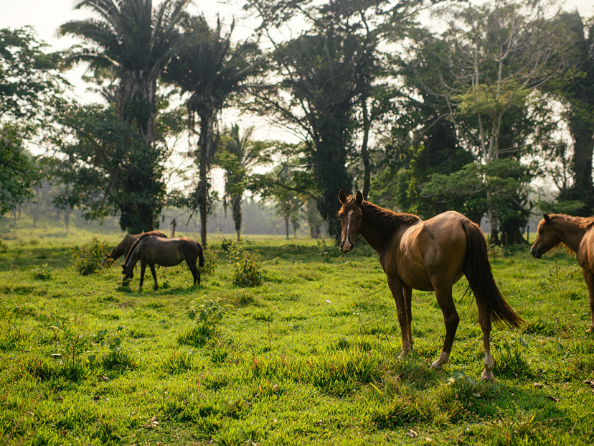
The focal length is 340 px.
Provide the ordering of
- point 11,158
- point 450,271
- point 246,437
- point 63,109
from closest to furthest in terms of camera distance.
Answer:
point 246,437, point 450,271, point 11,158, point 63,109

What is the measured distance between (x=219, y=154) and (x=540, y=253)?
853 inches

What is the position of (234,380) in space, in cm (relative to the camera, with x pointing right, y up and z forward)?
(-77, -193, 423)

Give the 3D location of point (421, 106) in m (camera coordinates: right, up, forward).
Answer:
(8.45, 7.90, 23.62)

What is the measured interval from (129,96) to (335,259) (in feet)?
54.3

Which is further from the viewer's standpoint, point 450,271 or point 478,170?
point 478,170

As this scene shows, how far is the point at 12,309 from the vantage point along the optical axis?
690cm

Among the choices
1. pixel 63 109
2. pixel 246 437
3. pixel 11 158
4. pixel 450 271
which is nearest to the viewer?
pixel 246 437

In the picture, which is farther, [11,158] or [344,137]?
[344,137]

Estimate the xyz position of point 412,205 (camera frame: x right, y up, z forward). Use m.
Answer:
(8.79, 1.36, 26.38)

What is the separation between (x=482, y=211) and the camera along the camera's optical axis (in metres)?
21.2

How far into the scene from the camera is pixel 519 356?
14.8 feet

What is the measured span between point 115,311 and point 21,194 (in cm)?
1250

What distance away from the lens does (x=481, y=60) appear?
67.5ft

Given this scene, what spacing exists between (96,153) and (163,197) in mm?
4562

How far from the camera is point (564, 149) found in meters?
25.4

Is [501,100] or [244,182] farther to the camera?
[244,182]

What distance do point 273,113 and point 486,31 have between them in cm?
1431

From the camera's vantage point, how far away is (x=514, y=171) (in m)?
17.6

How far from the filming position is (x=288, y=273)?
1276cm

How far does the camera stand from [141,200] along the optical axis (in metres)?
19.8

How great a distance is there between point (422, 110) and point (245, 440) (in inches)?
951

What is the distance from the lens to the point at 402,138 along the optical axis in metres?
25.1
